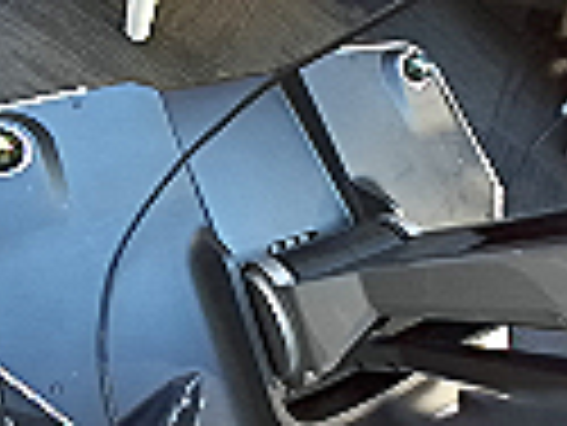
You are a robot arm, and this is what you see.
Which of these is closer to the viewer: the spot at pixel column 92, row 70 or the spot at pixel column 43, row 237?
the spot at pixel column 43, row 237
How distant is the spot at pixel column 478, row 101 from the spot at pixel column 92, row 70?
about 890 millimetres
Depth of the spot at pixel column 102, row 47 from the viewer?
about 700 millimetres
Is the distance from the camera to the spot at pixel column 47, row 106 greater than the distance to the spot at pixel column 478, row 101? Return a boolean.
false
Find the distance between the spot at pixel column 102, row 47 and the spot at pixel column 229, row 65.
about 235 millimetres
